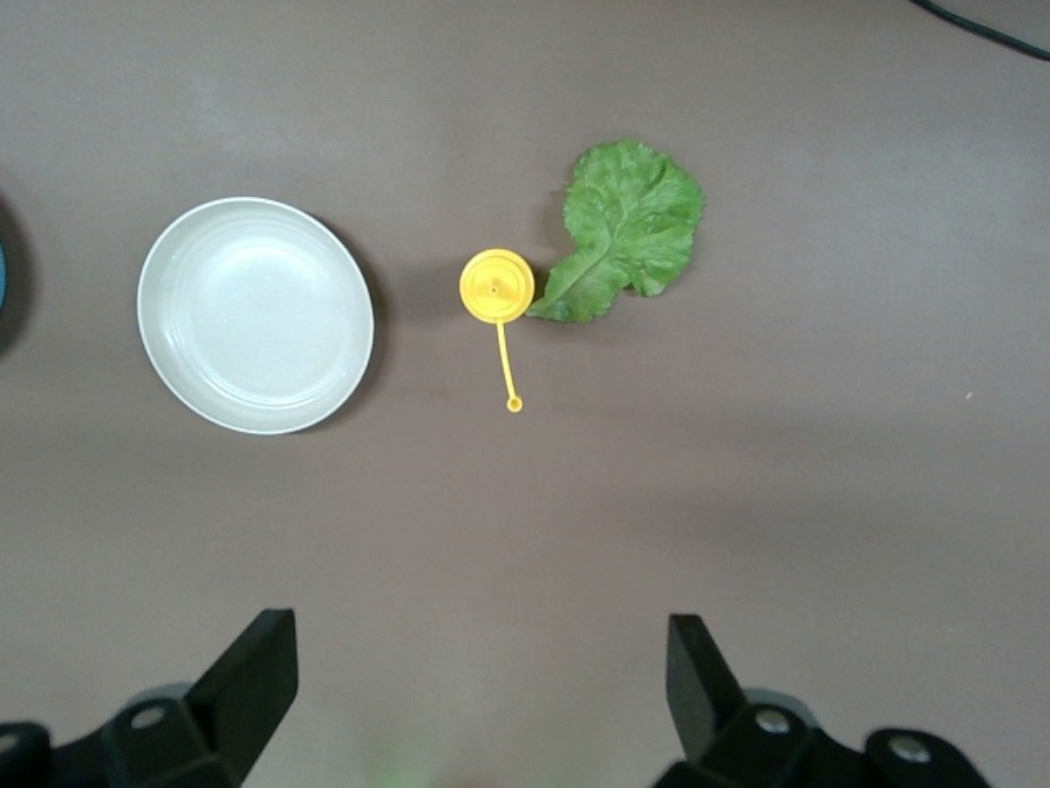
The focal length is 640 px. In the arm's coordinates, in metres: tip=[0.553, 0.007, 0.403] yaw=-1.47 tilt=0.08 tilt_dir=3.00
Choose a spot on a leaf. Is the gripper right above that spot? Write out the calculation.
Leaf: at (632, 204)
Going straight down, the gripper lands at: (521, 374)
Offset right in the image ≈ 0.093 m
Offset up in the image ≈ 0.142 m
Image right, in the arm's axes = (cos(yaw), sin(yaw)) = (cos(-1.47), sin(-1.47)) = (0.101, -0.995)
Image up, in the arm's axes = (-sin(yaw), cos(yaw)) = (0.995, 0.101)
Move = offset right × image right + offset up × image up = 0.093 × (0.101, -0.995) + 0.142 × (0.995, 0.101) = (0.151, -0.078) m
Goal = tip + move = (0.553, 0.007) + (0.151, -0.078) = (0.704, -0.071) m
Distance to move = √(0.151² + (-0.078)²) = 0.170 m
Lined up (within 0.02 m)? 0.170 ≥ 0.02, so no
